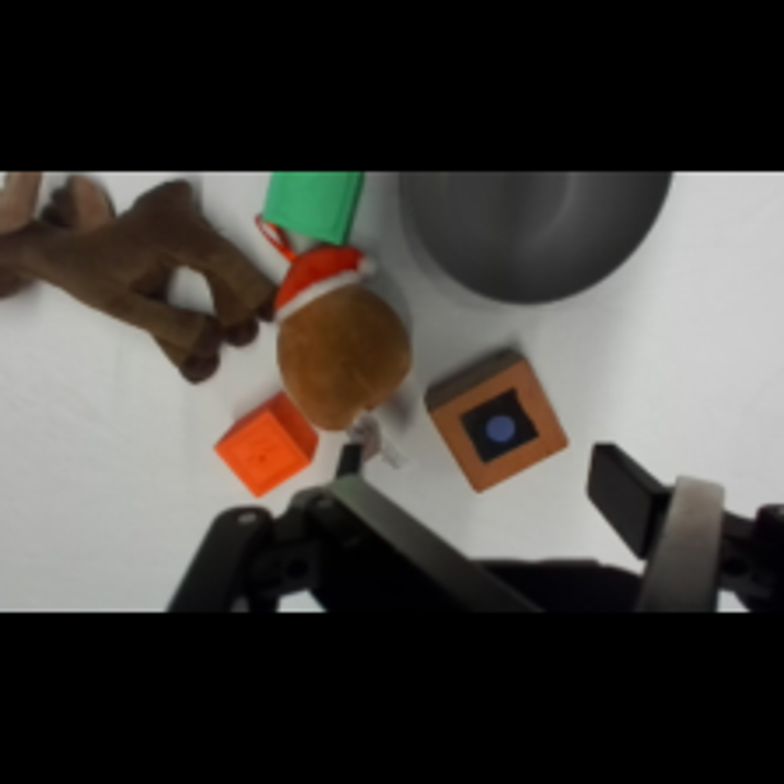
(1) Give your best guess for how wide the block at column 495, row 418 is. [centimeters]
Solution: 8.5 cm
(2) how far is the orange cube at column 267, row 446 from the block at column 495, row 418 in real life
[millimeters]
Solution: 185 mm
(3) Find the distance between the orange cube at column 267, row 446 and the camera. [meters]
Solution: 0.338 m
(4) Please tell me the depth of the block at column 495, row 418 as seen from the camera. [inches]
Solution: 13.6 in
